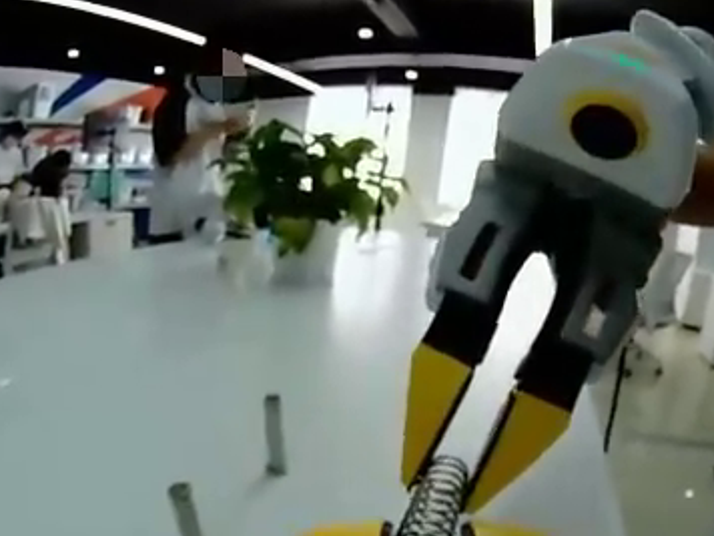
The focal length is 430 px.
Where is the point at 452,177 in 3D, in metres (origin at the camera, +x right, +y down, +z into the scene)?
(1.099, -1.092, 4.905)

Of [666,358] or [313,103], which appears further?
[313,103]

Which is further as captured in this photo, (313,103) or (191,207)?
(313,103)

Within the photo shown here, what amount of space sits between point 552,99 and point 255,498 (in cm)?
26.6

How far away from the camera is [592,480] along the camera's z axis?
0.826 ft

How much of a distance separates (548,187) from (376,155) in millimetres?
724

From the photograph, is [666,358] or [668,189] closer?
[668,189]

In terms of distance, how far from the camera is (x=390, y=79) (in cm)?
519.4

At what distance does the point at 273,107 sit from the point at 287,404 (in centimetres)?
604.4

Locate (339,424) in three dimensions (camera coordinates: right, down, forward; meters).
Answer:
(-0.017, 0.128, 0.336)

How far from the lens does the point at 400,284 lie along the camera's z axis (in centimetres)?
91.4

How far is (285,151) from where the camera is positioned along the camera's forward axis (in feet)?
2.764

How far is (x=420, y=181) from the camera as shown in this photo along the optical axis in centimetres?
504.5

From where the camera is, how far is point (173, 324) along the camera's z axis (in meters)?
0.563

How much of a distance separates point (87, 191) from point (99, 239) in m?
1.302

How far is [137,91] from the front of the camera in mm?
4712

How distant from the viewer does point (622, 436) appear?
174.6cm
